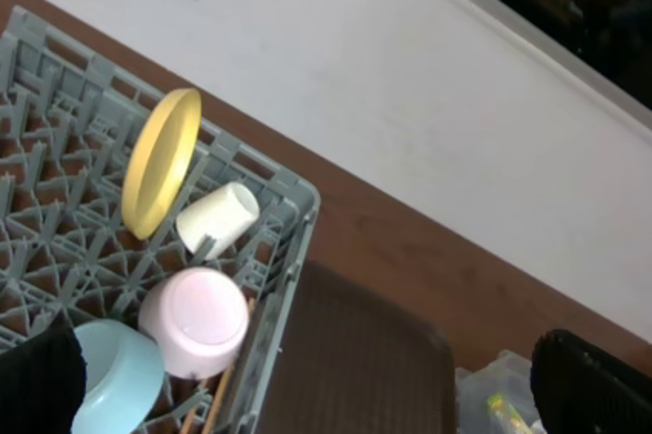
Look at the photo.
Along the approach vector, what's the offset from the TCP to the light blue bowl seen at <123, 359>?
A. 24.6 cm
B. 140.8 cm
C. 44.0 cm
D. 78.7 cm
A
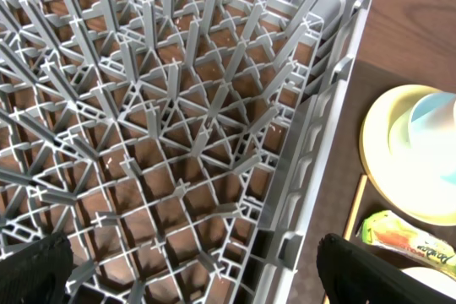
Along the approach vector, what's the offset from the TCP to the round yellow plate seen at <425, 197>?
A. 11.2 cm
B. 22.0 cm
B
